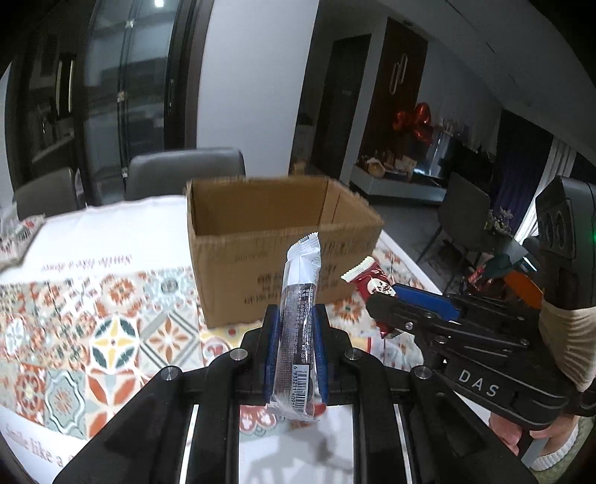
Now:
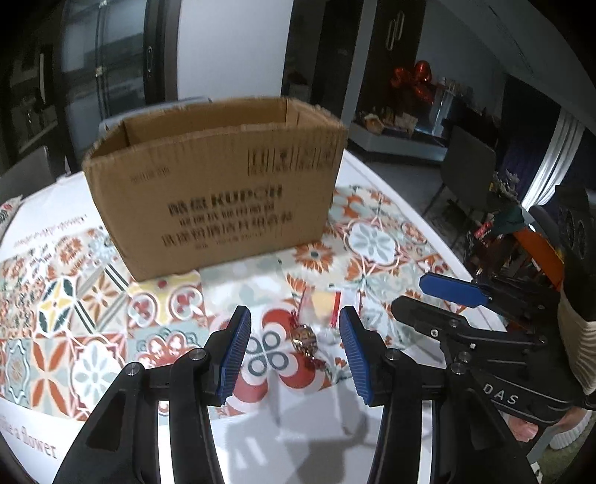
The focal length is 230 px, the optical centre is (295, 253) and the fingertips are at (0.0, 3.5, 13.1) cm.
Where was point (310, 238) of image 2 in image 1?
[344, 296]
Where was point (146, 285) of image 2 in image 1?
[216, 332]
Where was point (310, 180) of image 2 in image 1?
[354, 259]
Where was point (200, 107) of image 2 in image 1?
[261, 181]
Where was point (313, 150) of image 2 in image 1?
[361, 240]
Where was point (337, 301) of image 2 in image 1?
[369, 344]
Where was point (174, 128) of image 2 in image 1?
[237, 197]
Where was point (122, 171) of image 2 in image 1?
[229, 251]
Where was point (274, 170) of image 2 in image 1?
[335, 255]
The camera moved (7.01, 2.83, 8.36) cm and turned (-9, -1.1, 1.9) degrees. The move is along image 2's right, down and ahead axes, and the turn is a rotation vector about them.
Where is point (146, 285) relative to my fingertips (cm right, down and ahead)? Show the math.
In image 1: (216, 332)
Lens distortion: too large to triangulate
Depth ≈ 21.8 cm
Right of the camera ≈ -16.8 cm
Down from the camera ≈ 3.6 cm
Offset = (right, down, depth) − fingertips = (-16.8, 3.6, 21.8) − (0.0, 3.5, 13.1) = (-16.8, 0.1, 8.7) cm
Is that point where the fingertips would close? no
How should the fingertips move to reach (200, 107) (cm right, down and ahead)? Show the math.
In image 1: (261, 181)
Lens distortion: too large to triangulate
Depth ≈ 22.7 cm
Right of the camera ≈ -11.9 cm
Down from the camera ≈ -18.4 cm
Offset = (right, down, depth) − fingertips = (-11.9, -18.4, 22.7) − (0.0, 3.5, 13.1) = (-11.9, -21.9, 9.6) cm
Is that point where the fingertips would close? no
